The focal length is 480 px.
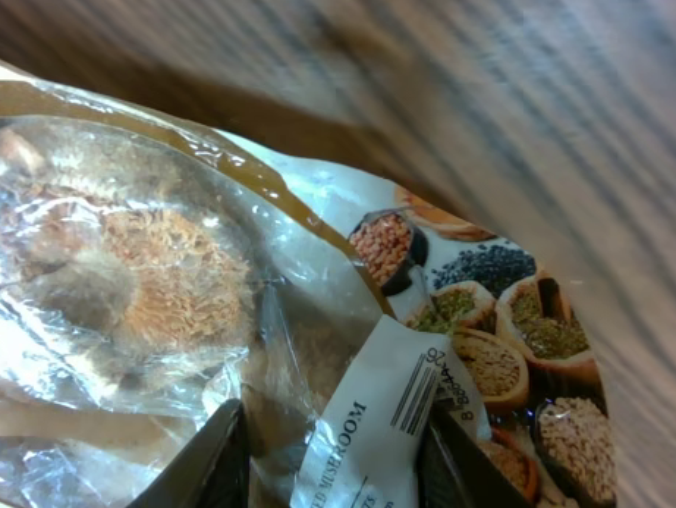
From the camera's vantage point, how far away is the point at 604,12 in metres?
0.079

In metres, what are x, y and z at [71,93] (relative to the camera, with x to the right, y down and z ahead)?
(-0.048, -0.029, 0.085)

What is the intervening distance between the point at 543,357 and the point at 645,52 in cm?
5.6

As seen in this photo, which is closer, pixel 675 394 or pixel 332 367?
pixel 332 367

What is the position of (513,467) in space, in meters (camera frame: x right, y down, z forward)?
(0.032, 0.039, 0.087)

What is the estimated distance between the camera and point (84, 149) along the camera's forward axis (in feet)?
0.280

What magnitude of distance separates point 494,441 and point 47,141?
0.099 meters

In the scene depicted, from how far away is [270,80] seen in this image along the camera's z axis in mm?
90

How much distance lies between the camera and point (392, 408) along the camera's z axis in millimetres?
78

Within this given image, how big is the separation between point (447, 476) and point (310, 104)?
0.068 metres

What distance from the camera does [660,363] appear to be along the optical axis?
10.5 cm

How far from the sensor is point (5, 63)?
88 mm

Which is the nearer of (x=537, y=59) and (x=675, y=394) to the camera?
(x=537, y=59)

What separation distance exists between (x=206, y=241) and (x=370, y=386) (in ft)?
0.132

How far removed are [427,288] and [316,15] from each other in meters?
0.053

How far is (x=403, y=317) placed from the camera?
0.088 m

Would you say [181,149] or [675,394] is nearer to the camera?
[181,149]

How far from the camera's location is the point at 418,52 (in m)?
0.085

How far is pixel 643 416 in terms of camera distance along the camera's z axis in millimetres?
112

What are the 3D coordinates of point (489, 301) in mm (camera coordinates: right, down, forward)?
(28, 9, 89)

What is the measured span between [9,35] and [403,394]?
102mm
